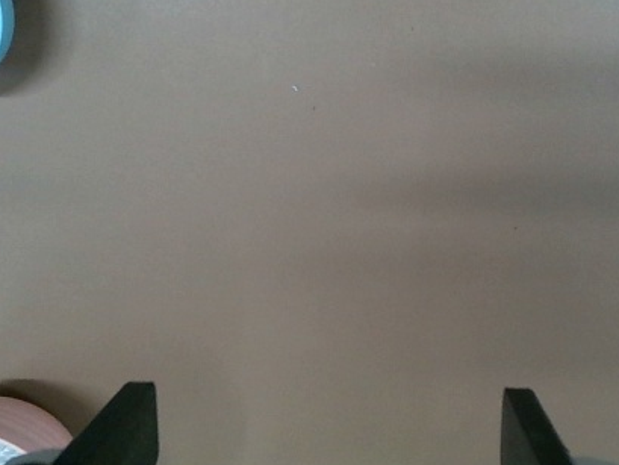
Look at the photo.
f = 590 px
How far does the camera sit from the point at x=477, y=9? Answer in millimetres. 463
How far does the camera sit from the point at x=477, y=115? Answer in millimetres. 494
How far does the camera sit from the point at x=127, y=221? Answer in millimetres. 550
